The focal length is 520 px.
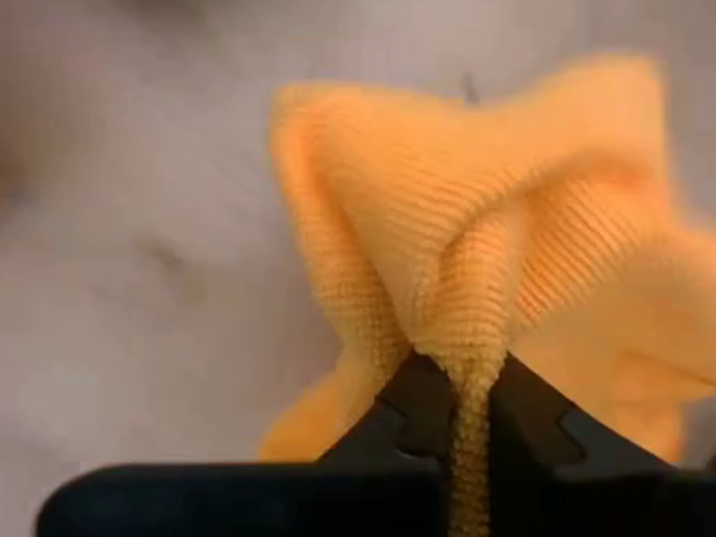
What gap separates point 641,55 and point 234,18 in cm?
16.1

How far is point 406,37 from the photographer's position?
19.3cm

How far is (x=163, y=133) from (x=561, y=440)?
17.0 centimetres

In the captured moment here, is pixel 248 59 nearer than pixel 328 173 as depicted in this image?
No

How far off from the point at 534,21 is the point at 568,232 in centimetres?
13.7

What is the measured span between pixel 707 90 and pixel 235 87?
19.3 centimetres

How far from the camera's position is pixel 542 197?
99 millimetres

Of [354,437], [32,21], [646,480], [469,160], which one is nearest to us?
[646,480]

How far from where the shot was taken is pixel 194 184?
18.9 centimetres

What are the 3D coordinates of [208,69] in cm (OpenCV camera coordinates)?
(-5.2, -7.0, 18.8)

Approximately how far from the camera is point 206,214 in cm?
19.0

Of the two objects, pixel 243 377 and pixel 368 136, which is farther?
pixel 243 377

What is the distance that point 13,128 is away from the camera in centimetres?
18.3

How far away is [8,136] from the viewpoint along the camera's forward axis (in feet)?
0.601

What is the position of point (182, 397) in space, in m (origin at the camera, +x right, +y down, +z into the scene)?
(-0.062, 0.046, 0.192)

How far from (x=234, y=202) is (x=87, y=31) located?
7.4cm

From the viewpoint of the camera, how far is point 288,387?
195 millimetres

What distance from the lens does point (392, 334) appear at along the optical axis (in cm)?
10.4

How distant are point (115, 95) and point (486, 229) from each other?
0.151 m

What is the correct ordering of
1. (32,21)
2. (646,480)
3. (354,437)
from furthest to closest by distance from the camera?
1. (32,21)
2. (354,437)
3. (646,480)

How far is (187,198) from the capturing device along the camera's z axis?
0.621ft

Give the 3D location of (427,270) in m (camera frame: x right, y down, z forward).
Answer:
(0.012, 0.000, 0.090)

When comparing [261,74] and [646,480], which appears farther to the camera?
[261,74]
